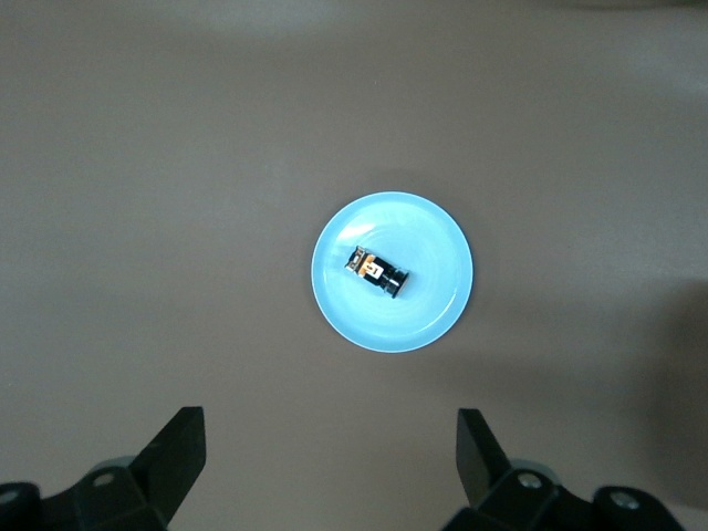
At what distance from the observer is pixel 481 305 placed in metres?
0.502

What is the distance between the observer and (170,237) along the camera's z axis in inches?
21.50

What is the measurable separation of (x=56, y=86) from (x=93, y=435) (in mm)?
464

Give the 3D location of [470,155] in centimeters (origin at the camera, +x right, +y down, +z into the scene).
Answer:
(13.2, -13.4, 49.8)

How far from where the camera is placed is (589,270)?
486mm

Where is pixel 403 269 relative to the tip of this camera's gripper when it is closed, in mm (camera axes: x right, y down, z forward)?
(63, -63, 333)

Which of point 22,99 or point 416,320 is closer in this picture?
point 416,320

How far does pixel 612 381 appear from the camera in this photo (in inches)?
19.16

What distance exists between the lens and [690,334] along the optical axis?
0.475m

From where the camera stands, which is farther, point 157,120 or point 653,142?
point 157,120

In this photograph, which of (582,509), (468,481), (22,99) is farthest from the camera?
(22,99)

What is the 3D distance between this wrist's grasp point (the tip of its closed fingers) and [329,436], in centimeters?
39.4

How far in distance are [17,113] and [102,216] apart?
183 millimetres

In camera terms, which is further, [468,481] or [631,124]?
[631,124]

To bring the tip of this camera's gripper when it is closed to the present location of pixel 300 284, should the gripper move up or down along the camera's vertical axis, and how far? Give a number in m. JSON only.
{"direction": "up", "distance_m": 0.044}

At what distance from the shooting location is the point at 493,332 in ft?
1.645

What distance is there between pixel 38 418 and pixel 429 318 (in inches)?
21.44

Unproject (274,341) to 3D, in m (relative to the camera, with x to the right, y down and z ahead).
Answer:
(-0.103, 0.089, 0.534)

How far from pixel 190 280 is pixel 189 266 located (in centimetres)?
1.8

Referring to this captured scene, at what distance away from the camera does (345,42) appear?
0.511m

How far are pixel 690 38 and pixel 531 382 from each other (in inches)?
16.43

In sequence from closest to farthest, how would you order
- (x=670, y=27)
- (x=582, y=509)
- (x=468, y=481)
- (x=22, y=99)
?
(x=582, y=509) → (x=468, y=481) → (x=670, y=27) → (x=22, y=99)

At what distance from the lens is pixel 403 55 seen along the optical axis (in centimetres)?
50.3

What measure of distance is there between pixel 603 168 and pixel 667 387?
0.258 metres

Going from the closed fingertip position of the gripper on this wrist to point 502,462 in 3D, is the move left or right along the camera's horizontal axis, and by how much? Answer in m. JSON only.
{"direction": "right", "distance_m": 0.050}

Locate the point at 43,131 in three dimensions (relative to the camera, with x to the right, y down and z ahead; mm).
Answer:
(-416, -184, 563)

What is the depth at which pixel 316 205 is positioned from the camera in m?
0.522
